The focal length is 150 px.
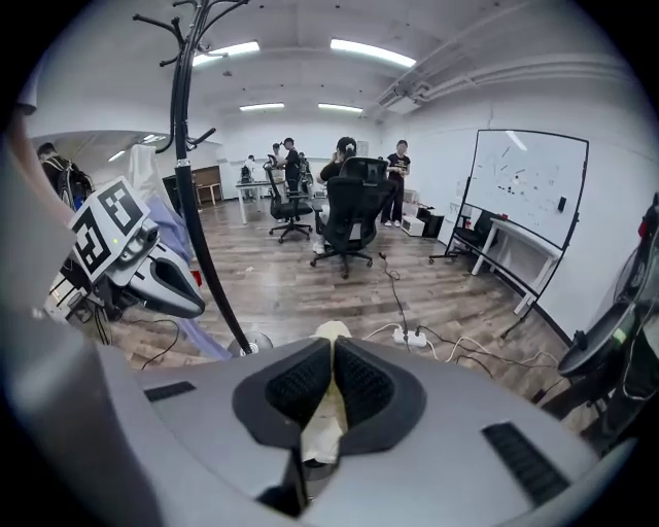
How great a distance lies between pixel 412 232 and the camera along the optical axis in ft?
8.78

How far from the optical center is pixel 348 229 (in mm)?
1250

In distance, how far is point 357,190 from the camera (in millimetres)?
979

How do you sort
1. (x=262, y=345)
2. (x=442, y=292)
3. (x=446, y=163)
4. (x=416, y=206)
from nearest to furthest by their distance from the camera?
(x=262, y=345)
(x=442, y=292)
(x=446, y=163)
(x=416, y=206)

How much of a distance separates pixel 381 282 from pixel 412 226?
169.7cm

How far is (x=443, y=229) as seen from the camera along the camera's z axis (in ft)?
8.18

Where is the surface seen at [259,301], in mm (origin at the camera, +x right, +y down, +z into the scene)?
(-618, 324, 1179)

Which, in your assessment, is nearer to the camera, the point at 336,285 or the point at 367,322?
the point at 367,322

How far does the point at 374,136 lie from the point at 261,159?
4.02 m

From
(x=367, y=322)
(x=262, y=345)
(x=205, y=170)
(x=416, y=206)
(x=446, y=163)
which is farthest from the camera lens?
(x=205, y=170)

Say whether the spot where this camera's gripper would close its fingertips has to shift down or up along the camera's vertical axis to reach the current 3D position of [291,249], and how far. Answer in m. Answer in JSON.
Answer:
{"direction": "up", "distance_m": 0.207}

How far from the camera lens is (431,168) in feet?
8.90

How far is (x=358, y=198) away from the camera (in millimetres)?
1038

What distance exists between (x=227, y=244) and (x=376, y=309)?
2.18 metres

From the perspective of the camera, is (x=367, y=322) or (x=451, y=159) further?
(x=451, y=159)

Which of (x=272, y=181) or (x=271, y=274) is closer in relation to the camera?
(x=271, y=274)

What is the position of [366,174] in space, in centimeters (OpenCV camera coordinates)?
(19.3, -55.3, 90.3)

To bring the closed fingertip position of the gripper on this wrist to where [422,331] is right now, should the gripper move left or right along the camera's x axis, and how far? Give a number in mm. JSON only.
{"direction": "right", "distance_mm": 638}

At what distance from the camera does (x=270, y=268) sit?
1578 millimetres

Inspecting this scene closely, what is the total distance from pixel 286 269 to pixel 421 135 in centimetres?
416.6

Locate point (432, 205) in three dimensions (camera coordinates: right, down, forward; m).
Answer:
(2.030, -1.174, 2.839)

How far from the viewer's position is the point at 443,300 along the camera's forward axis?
4.195 feet

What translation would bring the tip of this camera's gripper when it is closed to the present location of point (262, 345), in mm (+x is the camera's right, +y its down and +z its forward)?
(-451, 470, 744)

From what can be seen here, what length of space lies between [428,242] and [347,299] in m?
2.08

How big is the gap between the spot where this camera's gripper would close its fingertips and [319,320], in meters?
1.03

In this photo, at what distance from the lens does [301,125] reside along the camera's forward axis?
157.63 inches

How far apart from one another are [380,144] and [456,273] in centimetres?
536.5
